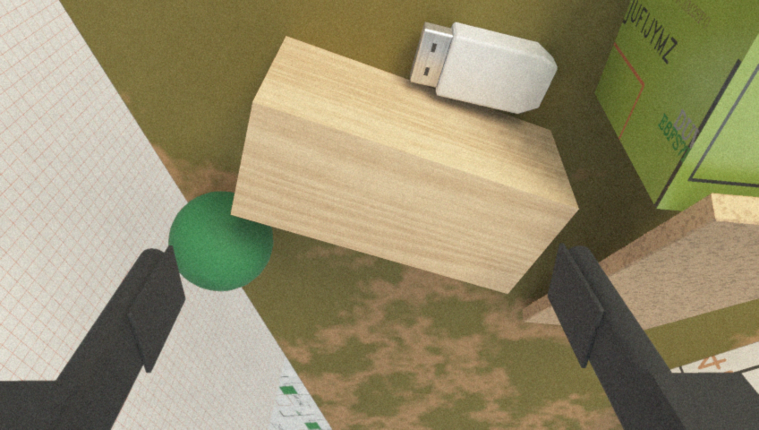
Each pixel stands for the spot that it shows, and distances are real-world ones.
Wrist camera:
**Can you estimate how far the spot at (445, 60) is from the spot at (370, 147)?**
4.1 centimeters

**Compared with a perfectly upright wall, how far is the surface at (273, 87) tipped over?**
0 deg

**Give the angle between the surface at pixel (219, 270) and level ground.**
20 deg

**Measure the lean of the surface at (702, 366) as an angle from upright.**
0 deg

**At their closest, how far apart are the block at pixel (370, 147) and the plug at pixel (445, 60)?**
0.3 centimeters

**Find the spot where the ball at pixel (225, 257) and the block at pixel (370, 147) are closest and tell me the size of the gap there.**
2.0 centimeters

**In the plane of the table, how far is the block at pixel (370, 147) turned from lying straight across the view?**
19 deg

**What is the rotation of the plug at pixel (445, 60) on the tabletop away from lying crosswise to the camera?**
12 deg

